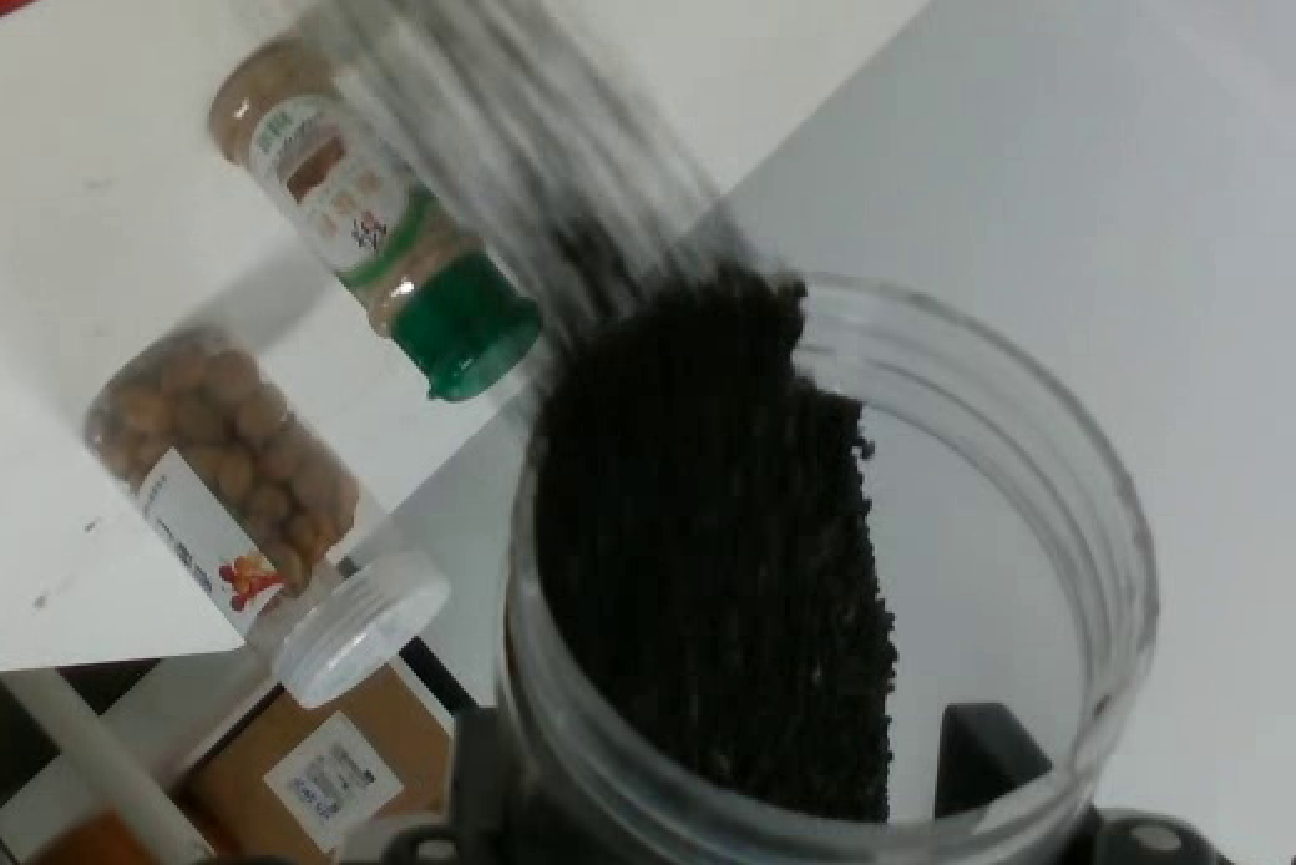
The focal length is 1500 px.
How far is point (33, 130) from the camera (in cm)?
35.9
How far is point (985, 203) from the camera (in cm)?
93.4
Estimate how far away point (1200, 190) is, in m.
0.90
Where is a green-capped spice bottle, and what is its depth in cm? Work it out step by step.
Pixel: (370, 208)
Edges: (239, 66), (504, 374)
Span in the image = sqrt((504 - 239)^2 + (374 - 66)^2) = 406 px
Real span: about 10.6 cm
Distance = focal length * real span / span in the image = 1500 * 10.6 / 406 = 39.2 cm
